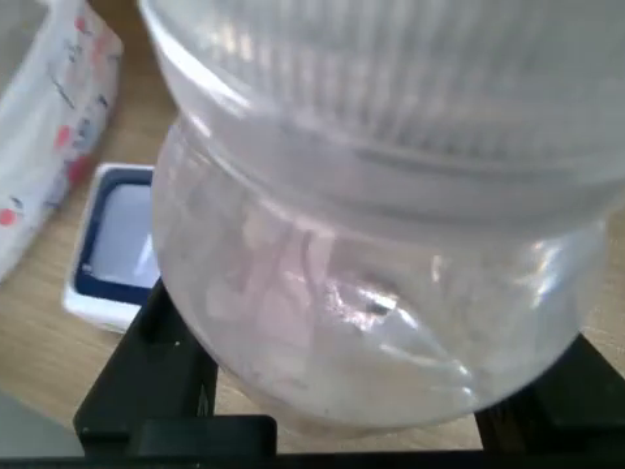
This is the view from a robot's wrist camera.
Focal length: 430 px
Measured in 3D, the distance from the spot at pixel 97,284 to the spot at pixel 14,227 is 0.123 m.
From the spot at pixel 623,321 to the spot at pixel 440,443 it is 0.130 m.
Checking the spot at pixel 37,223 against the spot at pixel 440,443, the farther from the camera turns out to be the spot at pixel 37,223.
